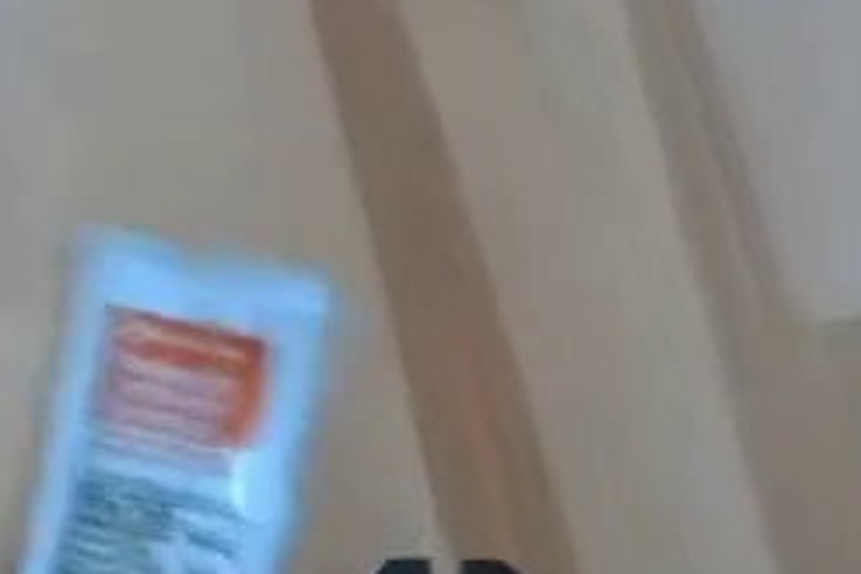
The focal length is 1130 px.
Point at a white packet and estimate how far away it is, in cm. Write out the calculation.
Location: (162, 516)
Edge pixels: (39, 472), (293, 520)
Size in the image = sqrt((293 - 39)^2 + (520 - 472)^2) = 258 px
Actual size: about 3.4 cm
Depth = focal length * actual size / size in the image = 1130 * 3.4 / 258 = 14.9 cm
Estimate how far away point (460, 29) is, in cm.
16.0
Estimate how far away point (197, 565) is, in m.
0.15
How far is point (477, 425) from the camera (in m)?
0.16
